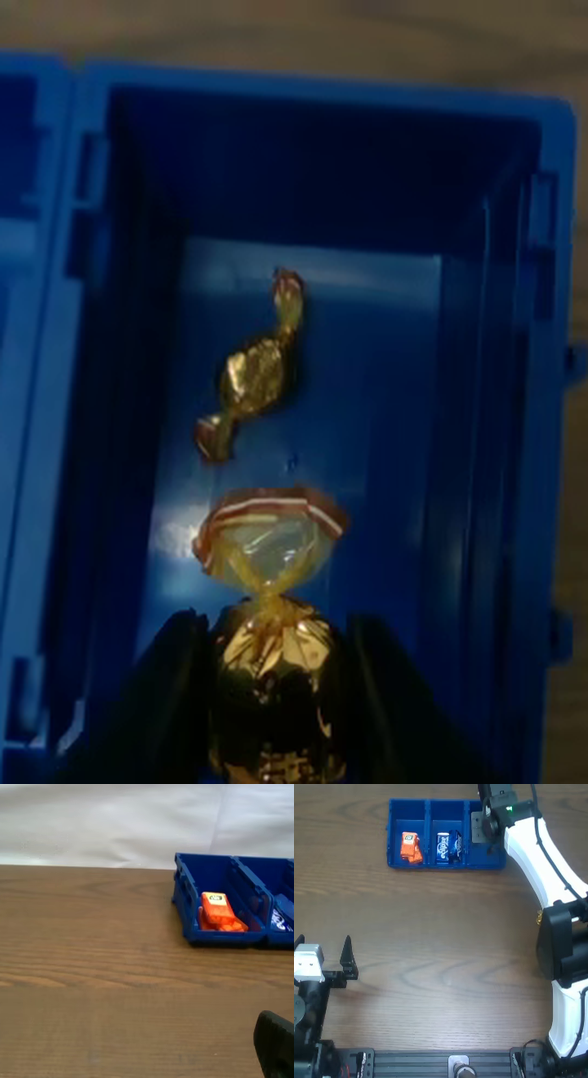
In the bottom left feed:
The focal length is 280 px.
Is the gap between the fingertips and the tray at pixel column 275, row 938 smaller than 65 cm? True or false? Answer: true
